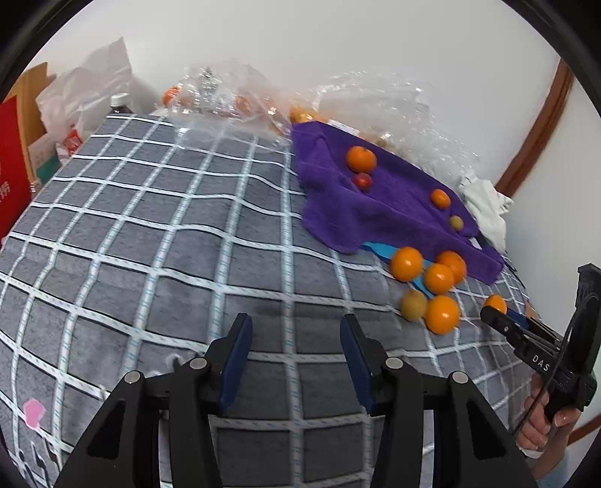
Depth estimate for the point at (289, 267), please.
The depth is 6.2 in.

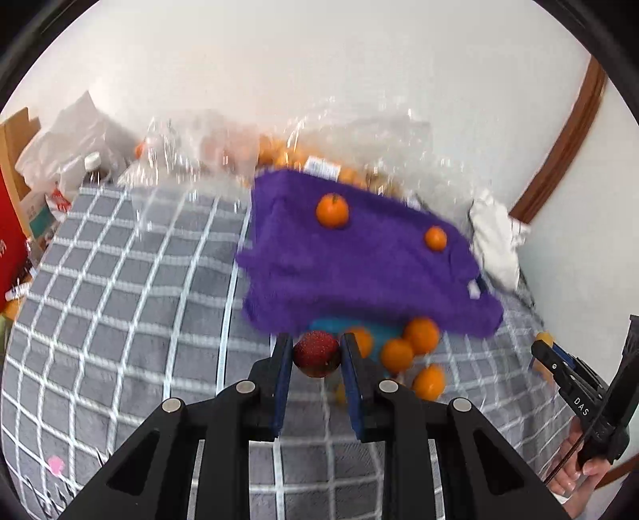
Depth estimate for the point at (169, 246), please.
The depth is 8.8 in.

